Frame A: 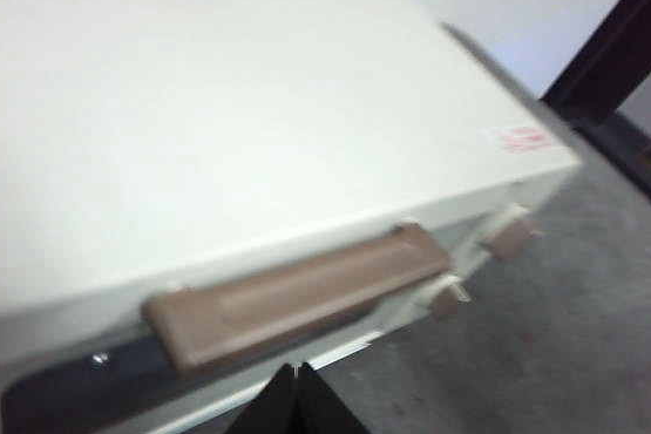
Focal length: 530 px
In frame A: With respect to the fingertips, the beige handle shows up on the left side of the frame.
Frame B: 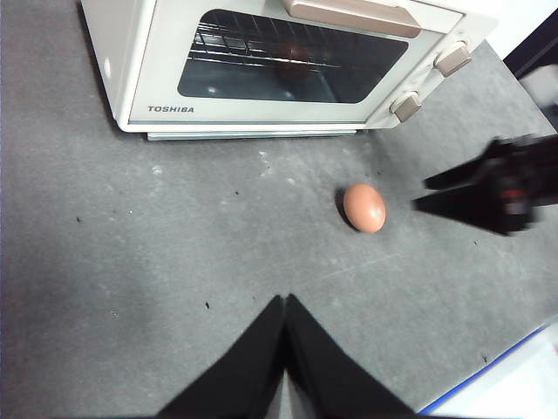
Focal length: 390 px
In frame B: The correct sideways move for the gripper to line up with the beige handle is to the right.
